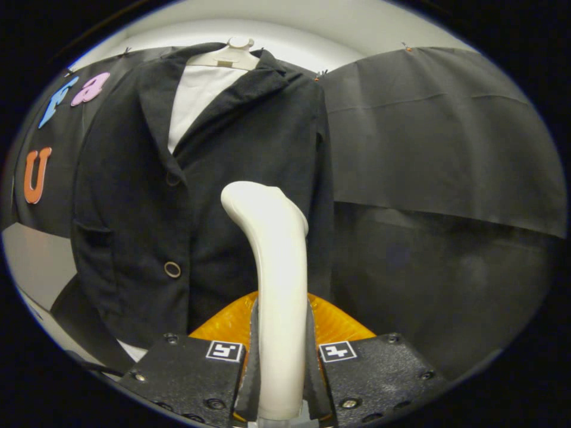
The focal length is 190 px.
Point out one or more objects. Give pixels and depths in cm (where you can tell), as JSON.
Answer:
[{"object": "black jacket", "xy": [138, 208], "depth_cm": 17.5}, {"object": "hanger", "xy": [231, 54]}, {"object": "garment steamer", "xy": [273, 285], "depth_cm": 10.9}]

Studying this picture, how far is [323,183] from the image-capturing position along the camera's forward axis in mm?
326

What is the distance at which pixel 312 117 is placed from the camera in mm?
284

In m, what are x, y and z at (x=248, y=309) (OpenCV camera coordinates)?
(-0.024, 0.071, 0.108)

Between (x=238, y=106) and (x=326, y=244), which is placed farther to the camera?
(x=326, y=244)

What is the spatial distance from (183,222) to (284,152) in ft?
0.561

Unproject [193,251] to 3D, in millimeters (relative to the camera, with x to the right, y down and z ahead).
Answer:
(-111, 52, 209)

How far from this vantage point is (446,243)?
0.301 m

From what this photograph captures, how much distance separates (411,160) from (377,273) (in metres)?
0.352

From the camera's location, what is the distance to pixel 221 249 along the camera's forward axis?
8.75 inches

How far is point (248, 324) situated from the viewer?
0.089 m

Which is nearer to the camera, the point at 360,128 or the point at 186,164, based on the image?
the point at 186,164

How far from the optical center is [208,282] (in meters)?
0.215

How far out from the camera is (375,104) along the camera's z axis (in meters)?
0.469

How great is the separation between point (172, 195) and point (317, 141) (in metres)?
0.240

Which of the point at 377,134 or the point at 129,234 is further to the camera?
the point at 377,134

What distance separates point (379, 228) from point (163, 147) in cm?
50.3

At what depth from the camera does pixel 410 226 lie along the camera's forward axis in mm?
388
